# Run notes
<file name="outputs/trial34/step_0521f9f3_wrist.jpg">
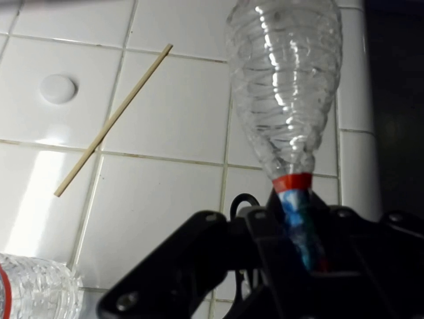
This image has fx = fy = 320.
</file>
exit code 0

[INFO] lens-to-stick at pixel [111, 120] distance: 31.1 cm
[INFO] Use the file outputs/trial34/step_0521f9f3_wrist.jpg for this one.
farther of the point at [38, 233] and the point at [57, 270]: The point at [38, 233]
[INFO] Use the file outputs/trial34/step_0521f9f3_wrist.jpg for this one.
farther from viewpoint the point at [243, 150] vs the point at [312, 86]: The point at [243, 150]
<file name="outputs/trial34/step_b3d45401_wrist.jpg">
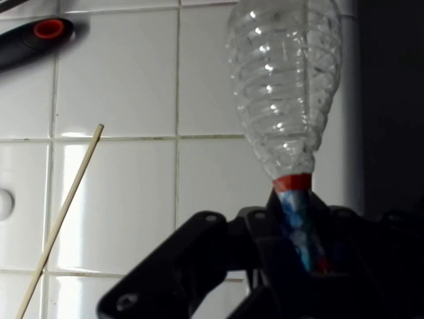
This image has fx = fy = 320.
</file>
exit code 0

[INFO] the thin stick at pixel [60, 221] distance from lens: 28.7 cm
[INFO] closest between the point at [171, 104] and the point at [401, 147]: The point at [171, 104]
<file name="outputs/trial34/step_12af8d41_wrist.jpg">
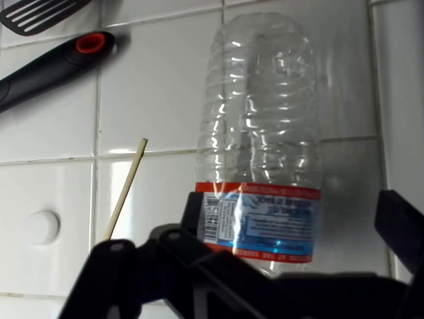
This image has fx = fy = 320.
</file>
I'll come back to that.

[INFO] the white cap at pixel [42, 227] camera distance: 28.7 cm
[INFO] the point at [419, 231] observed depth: 10.8 cm
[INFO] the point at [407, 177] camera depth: 20.1 cm
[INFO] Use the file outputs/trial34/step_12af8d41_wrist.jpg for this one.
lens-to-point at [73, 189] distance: 28.3 cm
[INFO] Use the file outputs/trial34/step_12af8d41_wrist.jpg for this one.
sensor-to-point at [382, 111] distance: 21.1 cm
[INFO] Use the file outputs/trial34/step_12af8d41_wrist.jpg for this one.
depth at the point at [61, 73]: 27.9 cm
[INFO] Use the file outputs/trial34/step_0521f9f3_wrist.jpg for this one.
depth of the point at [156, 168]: 29.5 cm
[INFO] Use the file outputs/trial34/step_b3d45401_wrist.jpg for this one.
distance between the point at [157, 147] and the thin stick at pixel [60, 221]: 10.6 cm
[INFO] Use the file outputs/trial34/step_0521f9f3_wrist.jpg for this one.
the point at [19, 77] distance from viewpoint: 33.0 cm
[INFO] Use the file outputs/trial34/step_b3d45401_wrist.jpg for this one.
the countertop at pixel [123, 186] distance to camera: 27.9 cm
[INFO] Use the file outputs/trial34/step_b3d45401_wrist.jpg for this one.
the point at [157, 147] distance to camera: 27.7 cm
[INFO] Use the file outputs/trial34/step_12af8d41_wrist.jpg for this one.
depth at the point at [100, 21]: 29.9 cm
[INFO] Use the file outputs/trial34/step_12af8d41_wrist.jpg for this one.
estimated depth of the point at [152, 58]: 27.6 cm
